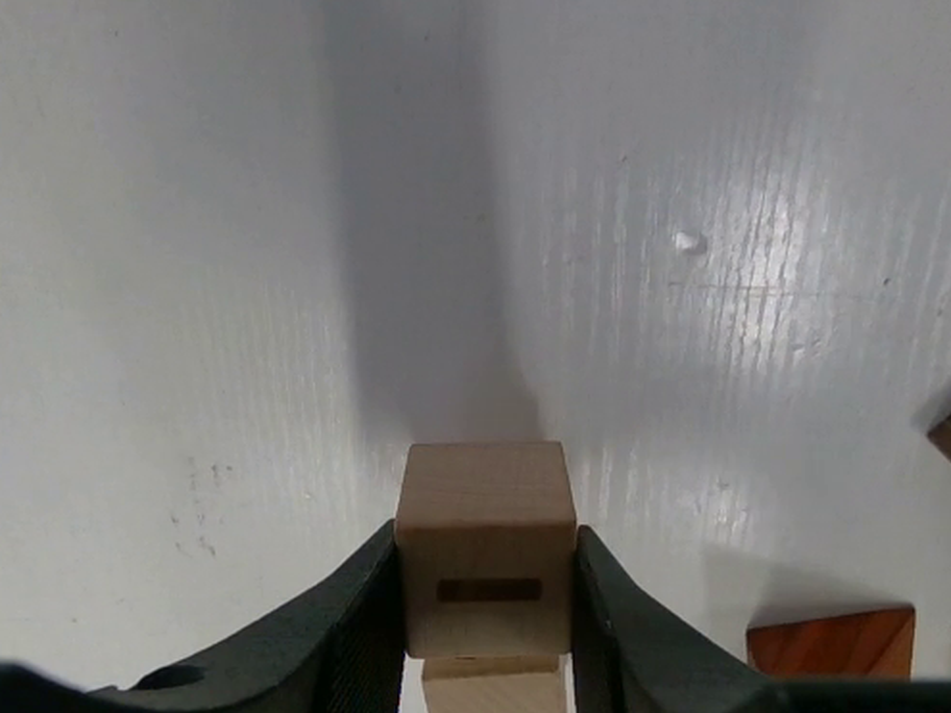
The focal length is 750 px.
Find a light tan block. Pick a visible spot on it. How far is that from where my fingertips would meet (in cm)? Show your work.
Where the fingertips would meet: pixel (491, 538), depth ≈ 14.9 cm
Light tan block: pixel (488, 550), depth ≈ 12.9 cm
Ahead = object depth - fingertip depth = 12.9 - 14.9 = -2.0 cm
Right of the fingertips ≈ 0.0 cm
Down from the fingertips ≈ 0.0 cm
Total distance = √(ahead² + right² + down²) = √((-2.0)² + 0.0² + 0.0²) = 2.0 cm
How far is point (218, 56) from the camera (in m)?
0.127
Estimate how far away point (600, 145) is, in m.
0.134
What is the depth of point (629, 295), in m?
0.147
